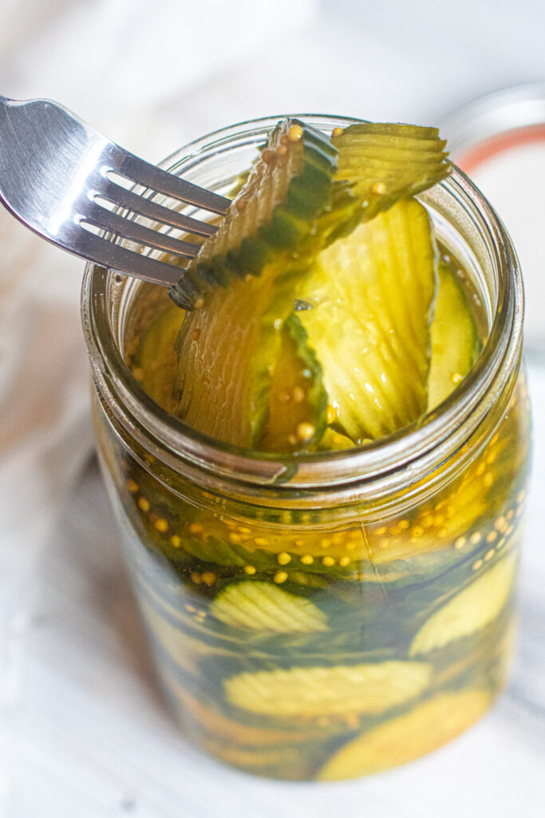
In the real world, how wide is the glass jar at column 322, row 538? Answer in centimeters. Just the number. 9.0
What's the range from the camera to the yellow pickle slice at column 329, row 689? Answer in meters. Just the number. 0.335
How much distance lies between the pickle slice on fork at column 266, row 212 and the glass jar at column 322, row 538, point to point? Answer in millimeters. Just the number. 72
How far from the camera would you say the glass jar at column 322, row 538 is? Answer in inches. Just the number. 11.3
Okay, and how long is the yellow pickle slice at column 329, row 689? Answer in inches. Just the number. 2.0
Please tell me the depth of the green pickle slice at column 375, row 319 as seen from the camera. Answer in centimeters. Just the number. 27.9
